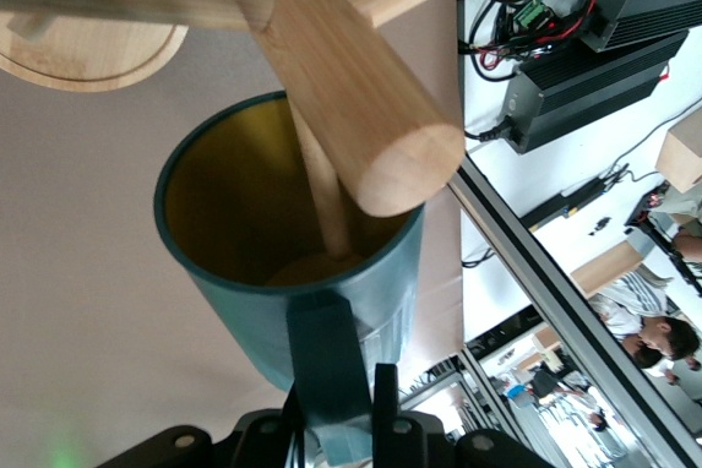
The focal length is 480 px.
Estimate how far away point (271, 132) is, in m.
0.166
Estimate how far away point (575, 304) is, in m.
0.534
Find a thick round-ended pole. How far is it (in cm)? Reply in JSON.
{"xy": [392, 148], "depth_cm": 8.3}
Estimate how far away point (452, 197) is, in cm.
77.0
